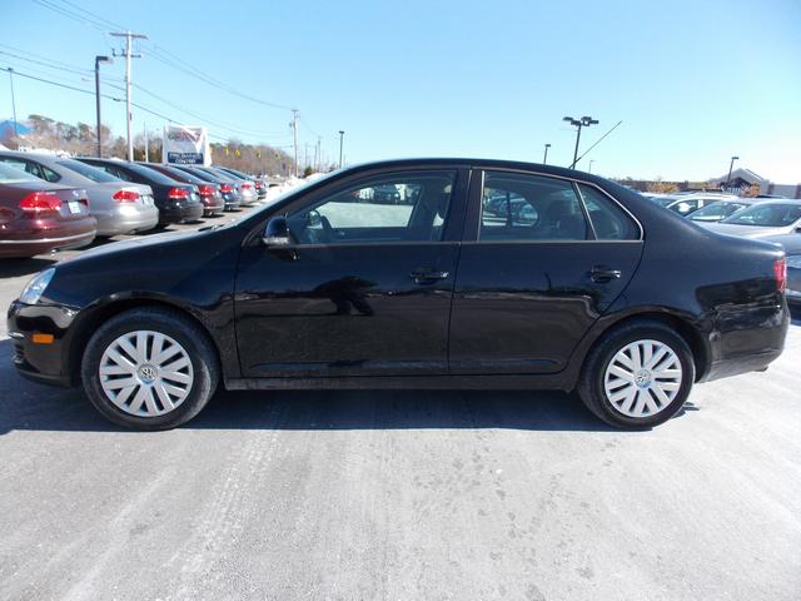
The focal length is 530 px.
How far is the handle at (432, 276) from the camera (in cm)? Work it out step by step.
Opposite edges: (410, 276), (450, 276)
Real span ≈ 19.5 cm
Apparent span = 450 - 410 = 40 px
Depth = focal length × real span / apparent span = 530 × 19.5 / 40 = 258.4 cm
